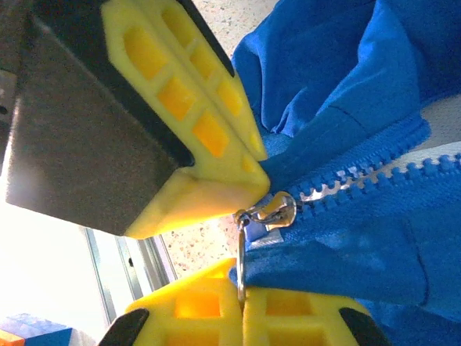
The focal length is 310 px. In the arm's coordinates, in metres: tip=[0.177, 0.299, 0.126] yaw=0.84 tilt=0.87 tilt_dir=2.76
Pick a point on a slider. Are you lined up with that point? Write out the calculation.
Slider: at (274, 210)
Going straight down, the gripper lands at: (311, 271)
Offset right in the image ~ 0.012 m, after correcting for the viewing angle (in raw pixels, the point is left of the landing spot)
Offset up in the image ~ 0.018 m
Image right, in the arm's axes = (cos(yaw), sin(yaw)) = (cos(0.84), sin(0.84)) = (0.667, 0.745)
Image up, in the arm's axes = (-sin(yaw), cos(yaw)) = (-0.745, 0.667)
Move = offset right * image right + offset up * image up = 0.012 * (0.667, 0.745) + 0.018 * (-0.745, 0.667) = (-0.005, 0.021) m
Goal = tip + move = (0.177, 0.299) + (-0.005, 0.021) = (0.172, 0.320) m
Distance to move = sqrt((-0.005)**2 + 0.021**2) = 0.022 m
Lined up (within 0.02 m)? 0.022 >= 0.02, so no
